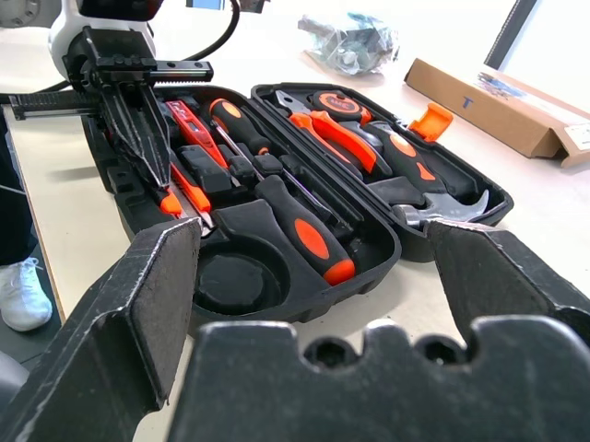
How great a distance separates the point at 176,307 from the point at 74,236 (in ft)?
0.569

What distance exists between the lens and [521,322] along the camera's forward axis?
5.2 cm

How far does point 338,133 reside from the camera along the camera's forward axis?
32.3 cm

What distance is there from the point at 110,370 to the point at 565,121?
0.593 m

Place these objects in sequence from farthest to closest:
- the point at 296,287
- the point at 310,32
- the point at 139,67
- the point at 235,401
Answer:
the point at 310,32
the point at 139,67
the point at 296,287
the point at 235,401

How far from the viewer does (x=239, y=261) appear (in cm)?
19.3

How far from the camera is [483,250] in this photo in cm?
7.4

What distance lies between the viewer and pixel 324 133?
33.1cm

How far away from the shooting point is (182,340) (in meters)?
0.080

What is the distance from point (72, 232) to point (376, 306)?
186 millimetres

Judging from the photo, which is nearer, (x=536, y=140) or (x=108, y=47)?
(x=108, y=47)

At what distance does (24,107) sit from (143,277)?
0.215 metres

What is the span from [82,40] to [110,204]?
0.101 m

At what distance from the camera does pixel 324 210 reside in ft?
0.778

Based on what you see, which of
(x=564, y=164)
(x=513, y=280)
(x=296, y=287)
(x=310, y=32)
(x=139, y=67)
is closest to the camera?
(x=513, y=280)

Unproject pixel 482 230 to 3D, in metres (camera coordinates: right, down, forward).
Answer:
(0.040, 0.003, 0.076)

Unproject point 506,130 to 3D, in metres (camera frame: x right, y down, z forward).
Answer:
(0.291, -0.119, 0.485)

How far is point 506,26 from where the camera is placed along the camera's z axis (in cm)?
75.4

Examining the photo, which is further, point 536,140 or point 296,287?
point 536,140

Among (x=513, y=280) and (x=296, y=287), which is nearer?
(x=513, y=280)

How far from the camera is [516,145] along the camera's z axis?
1.566ft

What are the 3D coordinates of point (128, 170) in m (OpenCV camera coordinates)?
(-0.098, -0.029, 0.221)

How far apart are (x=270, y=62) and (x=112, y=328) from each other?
0.547 metres
